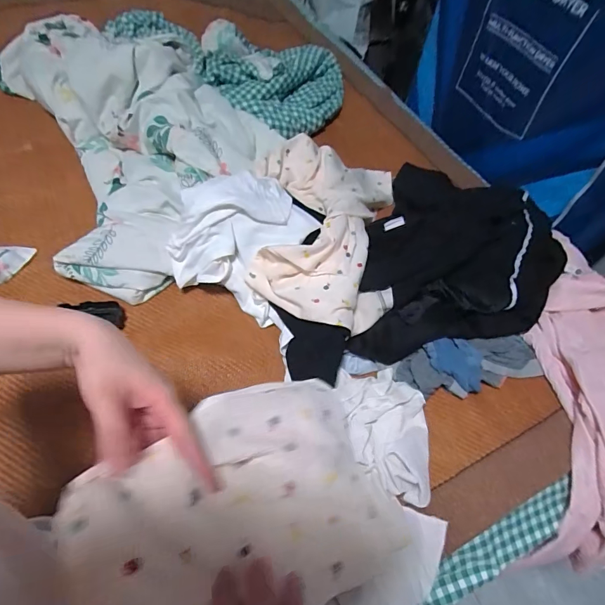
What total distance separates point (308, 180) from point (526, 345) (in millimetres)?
540

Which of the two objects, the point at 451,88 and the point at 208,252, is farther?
the point at 451,88

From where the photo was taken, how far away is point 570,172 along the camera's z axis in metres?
1.031

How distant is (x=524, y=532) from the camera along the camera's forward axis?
56.5 centimetres

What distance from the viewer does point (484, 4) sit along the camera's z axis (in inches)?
41.74

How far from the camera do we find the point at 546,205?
3.641 feet

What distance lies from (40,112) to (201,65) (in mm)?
429

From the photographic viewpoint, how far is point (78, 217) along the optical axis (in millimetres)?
893

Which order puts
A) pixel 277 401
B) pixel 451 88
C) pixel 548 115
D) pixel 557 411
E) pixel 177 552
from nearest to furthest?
pixel 177 552, pixel 277 401, pixel 557 411, pixel 548 115, pixel 451 88

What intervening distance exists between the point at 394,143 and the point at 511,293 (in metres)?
0.649

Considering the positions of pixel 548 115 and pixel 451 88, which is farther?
pixel 451 88

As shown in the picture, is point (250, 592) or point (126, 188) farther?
point (126, 188)

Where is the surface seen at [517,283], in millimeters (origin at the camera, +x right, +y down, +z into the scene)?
(396, -35, 704)

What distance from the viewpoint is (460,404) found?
0.635m

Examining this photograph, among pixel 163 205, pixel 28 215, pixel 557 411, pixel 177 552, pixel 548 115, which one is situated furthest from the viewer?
pixel 548 115

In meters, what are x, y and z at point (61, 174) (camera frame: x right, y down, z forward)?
(-0.572, -0.303, 0.936)

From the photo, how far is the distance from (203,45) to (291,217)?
68.6 centimetres

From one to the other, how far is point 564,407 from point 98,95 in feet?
3.716

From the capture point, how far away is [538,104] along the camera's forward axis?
1.027 metres

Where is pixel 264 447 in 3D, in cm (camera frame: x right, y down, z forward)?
(-3.6, 13.8, 36.3)

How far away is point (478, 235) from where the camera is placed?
704mm

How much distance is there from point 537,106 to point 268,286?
91.6 cm

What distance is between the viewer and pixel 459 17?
114.3cm
